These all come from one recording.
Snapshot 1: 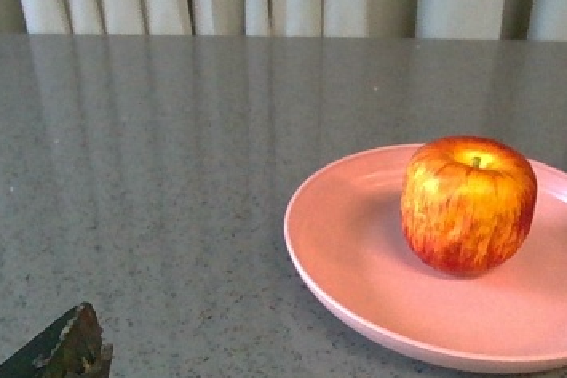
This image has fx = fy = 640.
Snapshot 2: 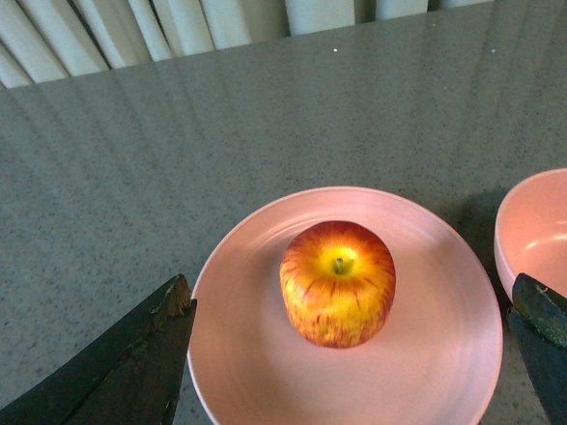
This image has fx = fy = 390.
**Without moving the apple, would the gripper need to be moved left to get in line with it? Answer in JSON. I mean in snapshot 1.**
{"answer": false}

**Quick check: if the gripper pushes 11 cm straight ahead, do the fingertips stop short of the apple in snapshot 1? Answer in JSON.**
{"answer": true}

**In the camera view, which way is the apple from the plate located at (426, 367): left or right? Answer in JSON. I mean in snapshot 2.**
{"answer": "left"}

